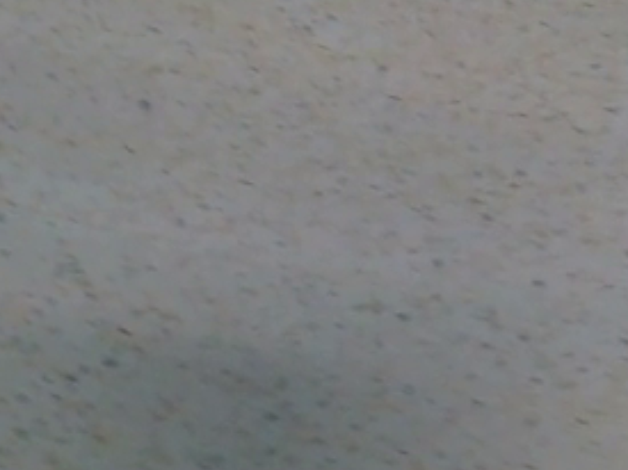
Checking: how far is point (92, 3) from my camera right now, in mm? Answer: Roughly 379 mm.
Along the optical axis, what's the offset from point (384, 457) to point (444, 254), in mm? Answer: Point (444, 254) is 47 mm farther back.
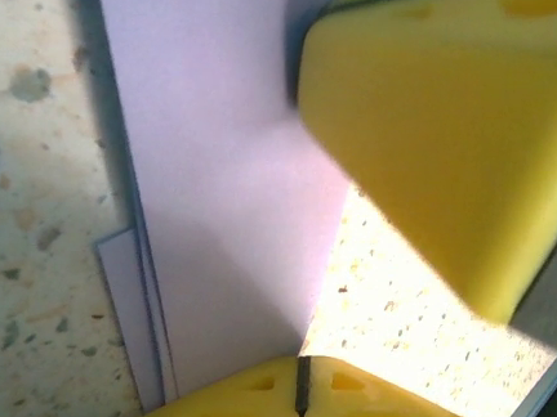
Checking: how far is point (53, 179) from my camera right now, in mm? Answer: Roughly 53 mm.
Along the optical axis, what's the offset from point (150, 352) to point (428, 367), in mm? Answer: Point (428, 367) is 72 mm farther back.
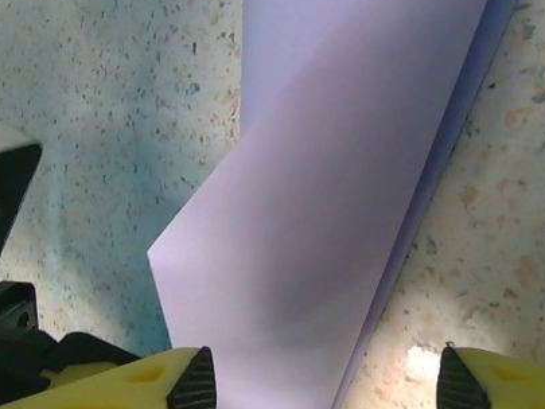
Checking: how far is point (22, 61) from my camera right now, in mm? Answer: Roughly 260 mm.
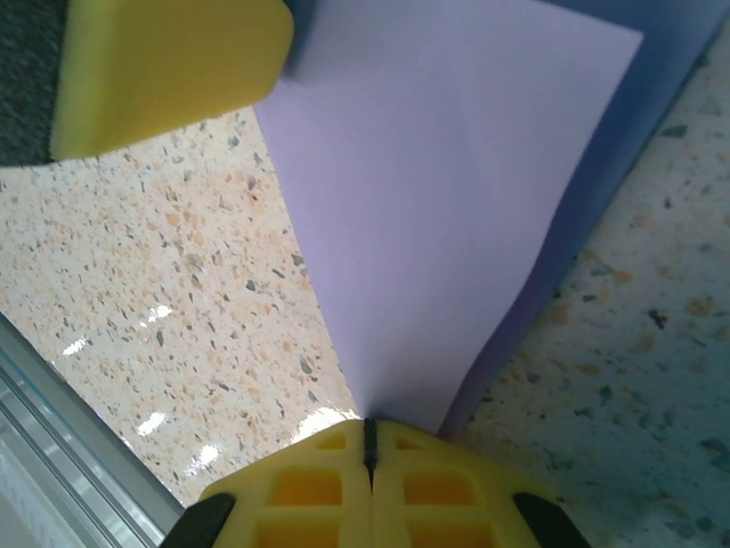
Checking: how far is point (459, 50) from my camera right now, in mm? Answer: Roughly 65 mm.
